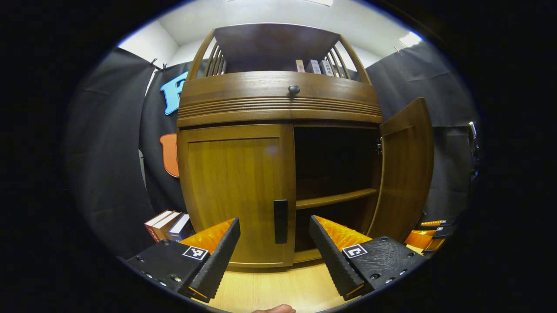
Distance to the point at column 211, row 68 exceeds distance to the shoe cabinet at column 278, row 99 by how much, in centimetres? 12.1 centimetres
How far into the scene is the drawer knob at column 294, row 89, counting from the camera, in centimetres? 26.7 centimetres
how far away is the point at column 388, row 188 from the camera in this shot
In centimetres, please. 29.9 centimetres
Let me check the distance from the drawer knob at column 294, row 89 to the shoe cabinet at column 278, row 99. In centimetres, please. 4.5 centimetres
Compare the point at column 275, row 56 with the point at column 377, row 198: which one is closer to the camera? the point at column 377, row 198
Does the point at column 213, row 179 sit beyond the 40 centimetres mark from the camera? Yes or no? no
Judging from the image, how far is the point at column 377, row 198 from the point at column 211, row 68, in centimetres? 80.6 centimetres
